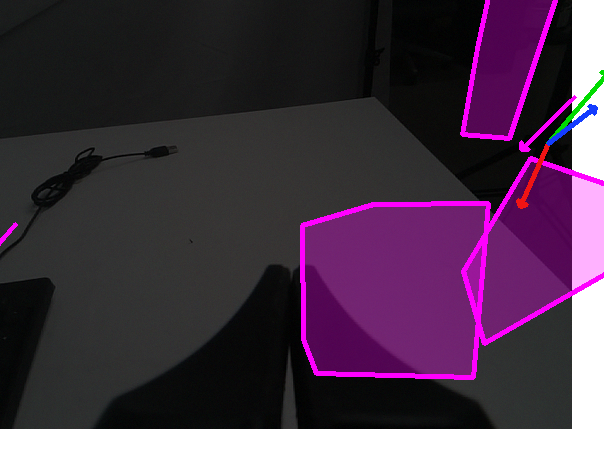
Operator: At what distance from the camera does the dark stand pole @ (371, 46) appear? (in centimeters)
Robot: 105.6 cm
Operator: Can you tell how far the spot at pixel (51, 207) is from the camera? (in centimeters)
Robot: 45.9 cm
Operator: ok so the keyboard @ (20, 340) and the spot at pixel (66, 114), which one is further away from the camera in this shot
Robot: the spot at pixel (66, 114)
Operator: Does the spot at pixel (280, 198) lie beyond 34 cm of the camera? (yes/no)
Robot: yes
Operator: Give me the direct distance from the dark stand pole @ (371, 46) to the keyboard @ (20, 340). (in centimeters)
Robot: 96.2 cm
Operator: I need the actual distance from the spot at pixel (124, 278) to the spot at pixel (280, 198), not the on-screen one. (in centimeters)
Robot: 17.0 cm
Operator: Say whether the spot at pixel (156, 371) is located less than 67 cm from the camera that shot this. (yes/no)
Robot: yes
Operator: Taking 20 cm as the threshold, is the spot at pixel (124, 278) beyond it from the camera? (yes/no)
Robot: yes
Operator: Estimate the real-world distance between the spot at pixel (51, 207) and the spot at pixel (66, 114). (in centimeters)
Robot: 62.2 cm
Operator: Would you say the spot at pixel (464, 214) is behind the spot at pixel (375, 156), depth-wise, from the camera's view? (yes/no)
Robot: no
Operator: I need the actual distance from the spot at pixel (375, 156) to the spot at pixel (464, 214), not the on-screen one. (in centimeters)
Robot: 13.6 cm
